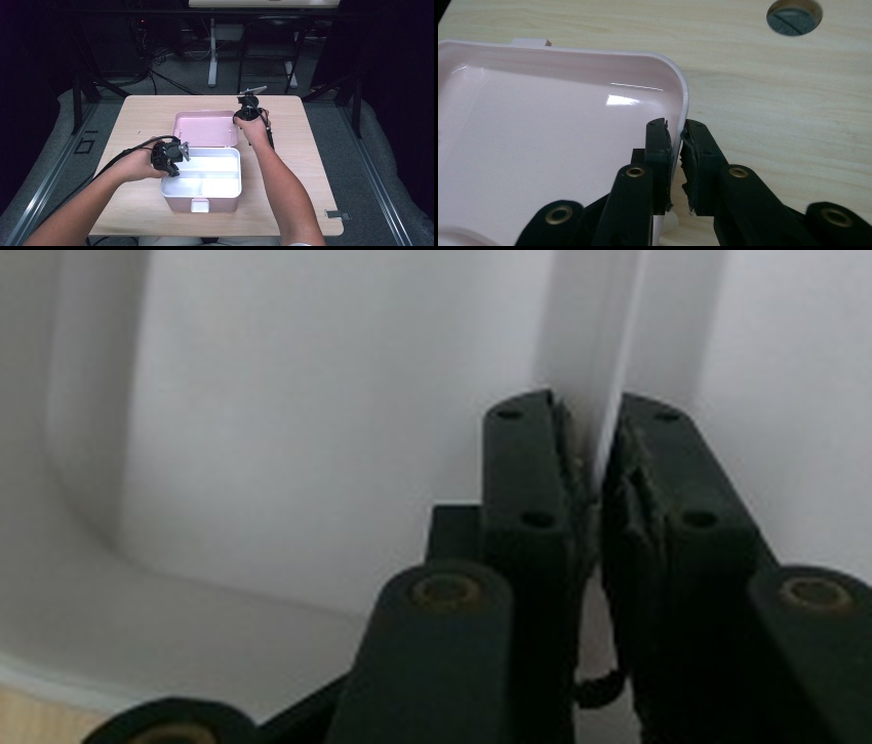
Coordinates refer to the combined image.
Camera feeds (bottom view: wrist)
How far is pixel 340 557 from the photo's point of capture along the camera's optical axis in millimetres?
175

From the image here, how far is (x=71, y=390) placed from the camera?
0.561ft

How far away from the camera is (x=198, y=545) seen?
7.04 inches

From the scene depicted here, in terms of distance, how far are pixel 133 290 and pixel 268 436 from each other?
0.04 metres

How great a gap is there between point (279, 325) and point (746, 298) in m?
0.09

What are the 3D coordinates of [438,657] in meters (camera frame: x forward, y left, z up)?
(0.067, 0.000, -0.012)

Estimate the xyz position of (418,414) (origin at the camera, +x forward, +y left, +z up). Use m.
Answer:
(0.167, 0.003, 0.017)

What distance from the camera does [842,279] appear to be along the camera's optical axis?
152 mm

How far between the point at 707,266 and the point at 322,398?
3.16 inches

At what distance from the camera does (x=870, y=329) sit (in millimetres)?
154

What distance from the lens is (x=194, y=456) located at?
0.17m

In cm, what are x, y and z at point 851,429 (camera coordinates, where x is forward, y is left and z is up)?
(15.8, -8.2, 1.3)

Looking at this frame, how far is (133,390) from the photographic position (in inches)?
6.85

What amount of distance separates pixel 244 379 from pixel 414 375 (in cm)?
3.5

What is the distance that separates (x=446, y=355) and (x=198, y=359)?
0.05 m

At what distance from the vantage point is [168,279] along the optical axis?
16.9cm

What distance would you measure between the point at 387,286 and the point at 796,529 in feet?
0.31

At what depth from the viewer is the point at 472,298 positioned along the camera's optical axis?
6.31 inches
